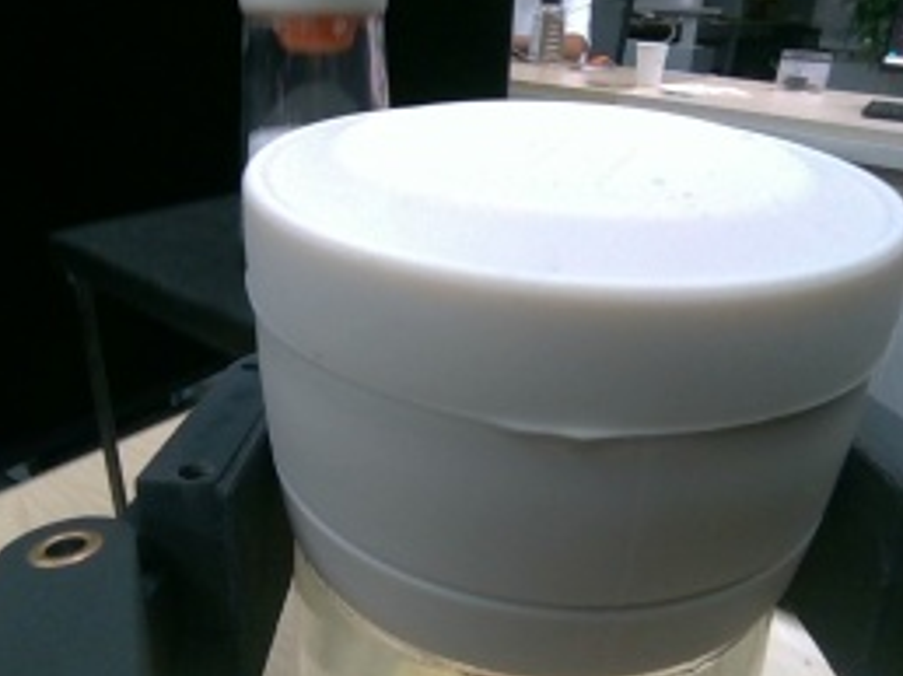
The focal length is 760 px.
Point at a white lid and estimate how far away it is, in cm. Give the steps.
Pixel: (607, 232)
Endpoints: (248, 246), (897, 292)
Apparent span = √((897 - 248)² + (292 - 246)²) = 651 px
Actual span ≈ 4.8 cm
Depth = focal length × actual span / apparent span = 760 × 4.8 / 651 = 5.6 cm
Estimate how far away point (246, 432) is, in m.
0.078
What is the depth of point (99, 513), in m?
0.507
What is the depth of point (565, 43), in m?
2.363
